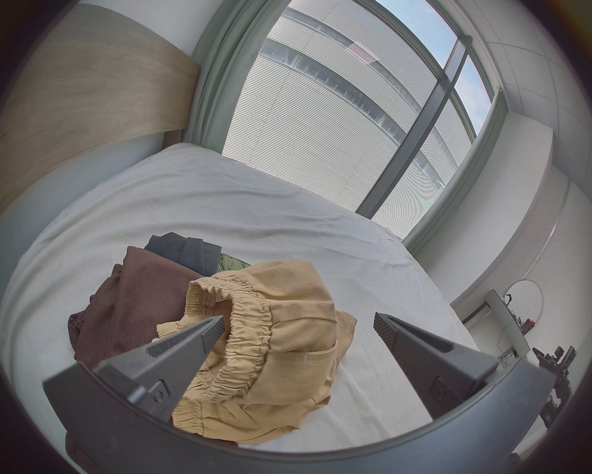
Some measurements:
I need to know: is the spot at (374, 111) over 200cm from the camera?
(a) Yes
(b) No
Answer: b
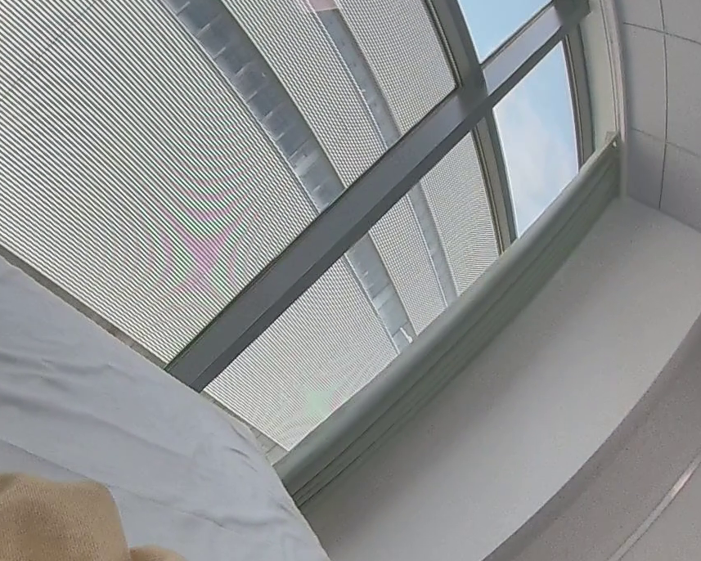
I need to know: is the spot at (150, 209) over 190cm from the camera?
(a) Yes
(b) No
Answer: b
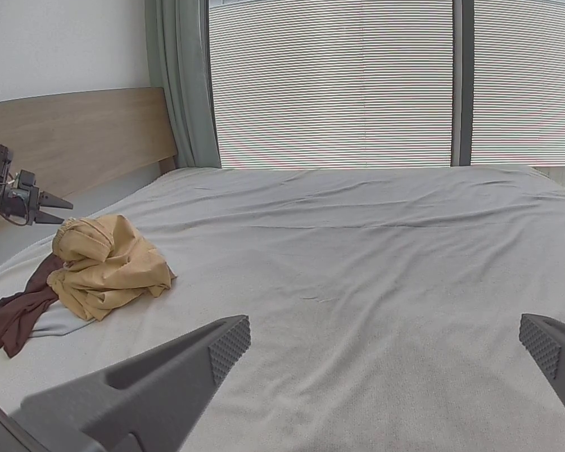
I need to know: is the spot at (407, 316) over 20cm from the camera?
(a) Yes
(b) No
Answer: a
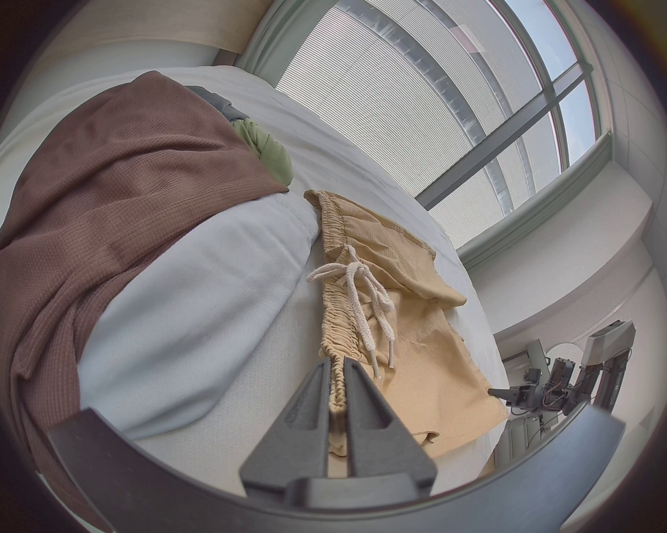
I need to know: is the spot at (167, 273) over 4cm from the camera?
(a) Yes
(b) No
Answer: a
